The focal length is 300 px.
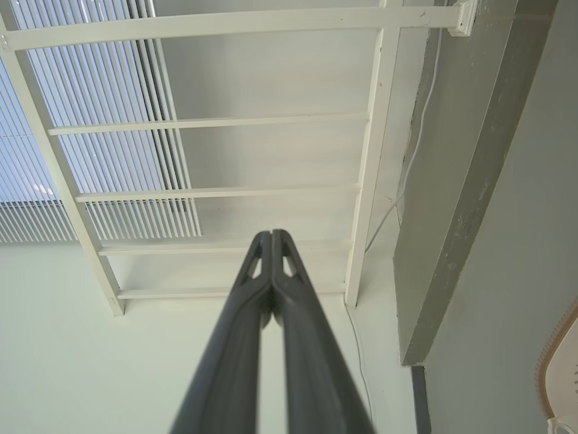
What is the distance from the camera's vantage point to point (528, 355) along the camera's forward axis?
595 mm

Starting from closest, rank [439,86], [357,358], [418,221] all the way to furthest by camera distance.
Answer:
[439,86]
[418,221]
[357,358]

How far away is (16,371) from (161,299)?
59.3 centimetres

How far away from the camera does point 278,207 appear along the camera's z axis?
1.091 metres

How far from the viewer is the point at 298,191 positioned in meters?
0.827

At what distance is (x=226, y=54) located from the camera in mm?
840

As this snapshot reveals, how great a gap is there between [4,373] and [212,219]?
0.955m

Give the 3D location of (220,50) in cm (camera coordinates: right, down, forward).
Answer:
(-19.7, -48.1, 83.3)

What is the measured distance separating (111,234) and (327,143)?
806 mm

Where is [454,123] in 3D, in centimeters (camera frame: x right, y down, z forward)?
(37.4, -21.1, 69.5)

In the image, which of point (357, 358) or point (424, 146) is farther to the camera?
point (357, 358)

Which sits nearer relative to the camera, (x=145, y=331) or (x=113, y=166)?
(x=113, y=166)

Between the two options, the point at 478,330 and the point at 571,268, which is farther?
the point at 478,330

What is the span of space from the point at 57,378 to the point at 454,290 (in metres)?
1.338

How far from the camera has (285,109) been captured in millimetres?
934

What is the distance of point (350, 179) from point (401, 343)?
58.2cm

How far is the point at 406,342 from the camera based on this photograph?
0.988 metres

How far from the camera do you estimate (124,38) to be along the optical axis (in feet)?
1.942

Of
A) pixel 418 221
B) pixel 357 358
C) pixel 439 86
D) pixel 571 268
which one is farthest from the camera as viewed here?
pixel 357 358

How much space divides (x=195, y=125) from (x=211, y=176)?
343mm

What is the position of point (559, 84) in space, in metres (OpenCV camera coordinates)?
(0.449, -0.220, 0.508)

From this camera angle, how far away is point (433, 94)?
0.777m

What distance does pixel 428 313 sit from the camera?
0.890 m
